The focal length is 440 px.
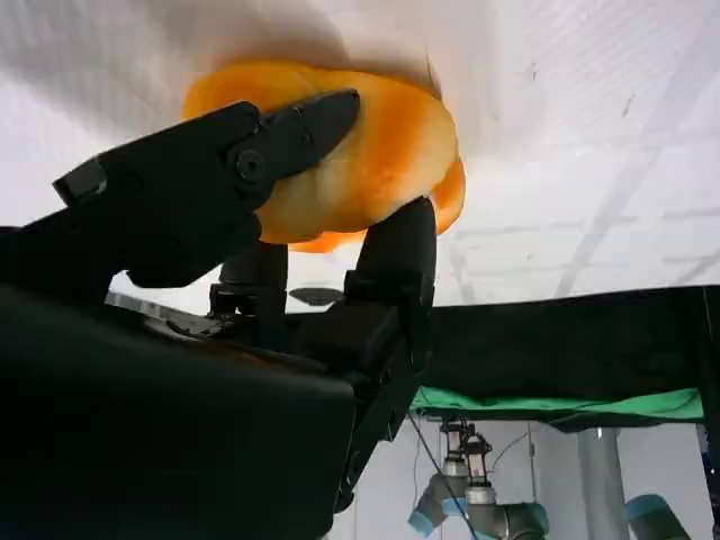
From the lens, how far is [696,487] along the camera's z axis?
1.355 metres

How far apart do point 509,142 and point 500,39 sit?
0.055 metres

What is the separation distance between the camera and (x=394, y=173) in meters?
0.122

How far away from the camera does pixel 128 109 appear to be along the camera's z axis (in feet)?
0.530

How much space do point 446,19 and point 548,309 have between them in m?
0.644

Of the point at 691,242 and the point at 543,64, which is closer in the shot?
the point at 543,64

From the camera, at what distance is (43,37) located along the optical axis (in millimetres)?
130

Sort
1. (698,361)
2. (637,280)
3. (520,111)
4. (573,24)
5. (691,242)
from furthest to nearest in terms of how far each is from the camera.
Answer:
(698,361), (637,280), (691,242), (520,111), (573,24)

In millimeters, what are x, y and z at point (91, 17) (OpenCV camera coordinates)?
(-76, -72, 123)

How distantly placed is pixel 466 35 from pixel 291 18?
4.9 cm

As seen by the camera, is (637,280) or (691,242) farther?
(637,280)

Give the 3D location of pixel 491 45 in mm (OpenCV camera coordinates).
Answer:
(38, -67, 129)

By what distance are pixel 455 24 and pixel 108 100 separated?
12.2 cm

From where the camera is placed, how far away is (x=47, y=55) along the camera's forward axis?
0.137 metres

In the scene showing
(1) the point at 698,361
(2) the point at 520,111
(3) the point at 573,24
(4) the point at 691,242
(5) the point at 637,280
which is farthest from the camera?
(1) the point at 698,361

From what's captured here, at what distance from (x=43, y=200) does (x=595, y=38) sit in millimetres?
271

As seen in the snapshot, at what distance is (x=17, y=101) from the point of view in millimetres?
159

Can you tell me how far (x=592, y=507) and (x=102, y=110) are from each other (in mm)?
1687

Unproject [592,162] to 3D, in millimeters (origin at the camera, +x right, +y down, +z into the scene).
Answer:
(101, -49, 190)

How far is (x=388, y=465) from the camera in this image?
5.244ft

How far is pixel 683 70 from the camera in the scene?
13.6 cm

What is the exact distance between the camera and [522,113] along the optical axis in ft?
0.520

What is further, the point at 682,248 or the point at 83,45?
the point at 682,248
